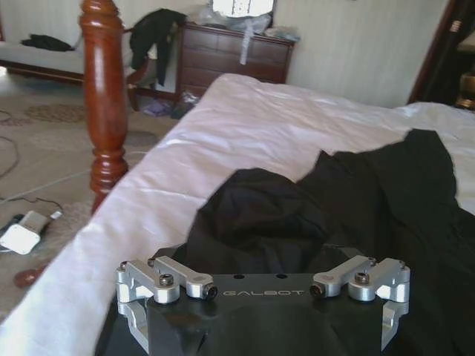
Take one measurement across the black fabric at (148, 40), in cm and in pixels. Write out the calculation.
True size ≈ 38.9 cm
Endpoints: (131, 35), (170, 48)
Size in the image = sqrt((170 - 131)^2 + (48 - 35)^2) = 41 px
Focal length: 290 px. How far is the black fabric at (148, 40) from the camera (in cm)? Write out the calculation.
Distance = focal length * true size / size in the image = 290 * 38.9 / 41 = 275.1 cm
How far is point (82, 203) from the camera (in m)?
1.418
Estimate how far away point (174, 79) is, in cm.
331.7
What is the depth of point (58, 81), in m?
3.353
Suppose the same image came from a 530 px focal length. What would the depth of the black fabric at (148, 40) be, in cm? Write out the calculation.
Distance = focal length * true size / size in the image = 530 * 38.9 / 41 = 502.9 cm
